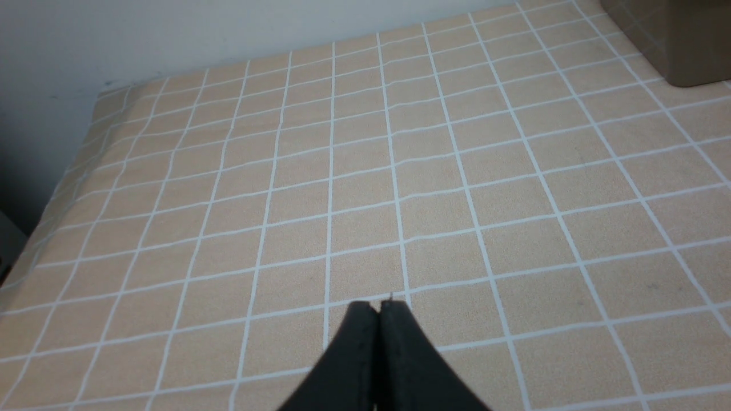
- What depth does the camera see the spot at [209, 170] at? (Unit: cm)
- about 41.8 cm
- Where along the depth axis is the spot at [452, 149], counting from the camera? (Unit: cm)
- about 37.2 cm
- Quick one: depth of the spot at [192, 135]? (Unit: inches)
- about 18.2 in
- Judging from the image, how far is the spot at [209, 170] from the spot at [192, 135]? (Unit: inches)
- about 2.5 in
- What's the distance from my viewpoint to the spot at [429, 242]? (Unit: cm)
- about 31.1 cm
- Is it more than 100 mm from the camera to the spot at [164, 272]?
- yes
